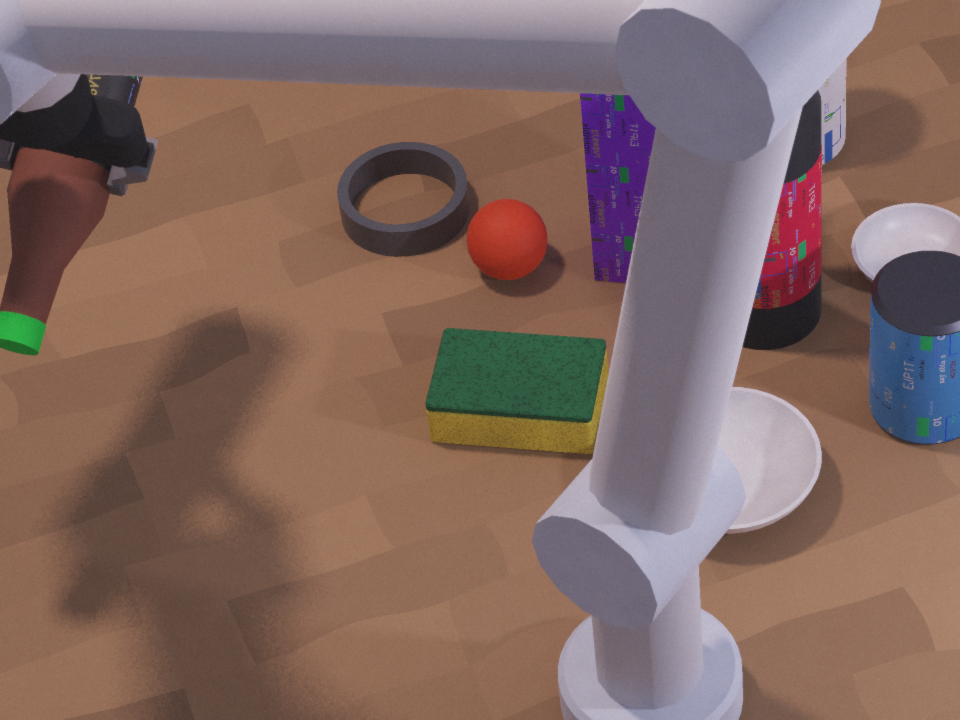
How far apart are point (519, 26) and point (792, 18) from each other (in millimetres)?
132

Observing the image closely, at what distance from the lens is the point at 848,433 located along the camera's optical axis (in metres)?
1.889

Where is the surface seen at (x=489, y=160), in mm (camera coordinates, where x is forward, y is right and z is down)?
(2093, 7, -143)

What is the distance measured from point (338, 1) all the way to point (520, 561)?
55.7 cm

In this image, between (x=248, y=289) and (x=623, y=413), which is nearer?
(x=623, y=413)

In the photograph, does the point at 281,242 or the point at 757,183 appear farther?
the point at 281,242

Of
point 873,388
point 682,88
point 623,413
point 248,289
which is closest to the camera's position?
point 682,88

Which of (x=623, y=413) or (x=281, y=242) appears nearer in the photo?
(x=623, y=413)

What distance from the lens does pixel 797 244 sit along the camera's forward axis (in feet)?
6.169

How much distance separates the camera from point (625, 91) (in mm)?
1333

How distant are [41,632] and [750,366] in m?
0.495

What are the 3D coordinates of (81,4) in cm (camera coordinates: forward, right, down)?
(144.8, -19.8, -17.6)

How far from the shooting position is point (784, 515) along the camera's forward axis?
1815 millimetres

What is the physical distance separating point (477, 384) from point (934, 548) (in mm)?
311

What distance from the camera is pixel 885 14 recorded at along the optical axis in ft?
7.101

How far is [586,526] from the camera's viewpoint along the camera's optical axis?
1582mm

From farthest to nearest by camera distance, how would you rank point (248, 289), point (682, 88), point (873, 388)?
1. point (248, 289)
2. point (873, 388)
3. point (682, 88)

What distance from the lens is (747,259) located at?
4.606 ft

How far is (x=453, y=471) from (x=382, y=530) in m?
0.065

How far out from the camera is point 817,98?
5.988 ft

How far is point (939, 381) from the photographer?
71.95 inches

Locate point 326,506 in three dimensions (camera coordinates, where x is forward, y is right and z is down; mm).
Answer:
(1884, -99, 94)

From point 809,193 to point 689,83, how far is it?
582 millimetres
